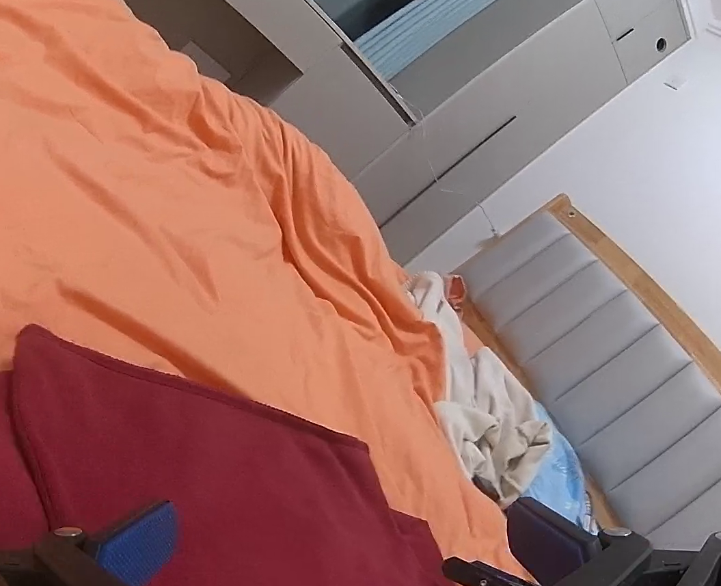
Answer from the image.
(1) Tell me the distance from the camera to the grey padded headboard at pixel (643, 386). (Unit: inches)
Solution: 49.2
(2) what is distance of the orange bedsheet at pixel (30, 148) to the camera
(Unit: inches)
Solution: 16.8
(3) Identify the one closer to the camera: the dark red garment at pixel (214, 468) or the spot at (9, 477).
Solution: spot at (9, 477)
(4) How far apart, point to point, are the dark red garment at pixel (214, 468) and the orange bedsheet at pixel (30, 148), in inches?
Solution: 14.7
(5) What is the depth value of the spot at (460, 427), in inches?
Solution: 34.3
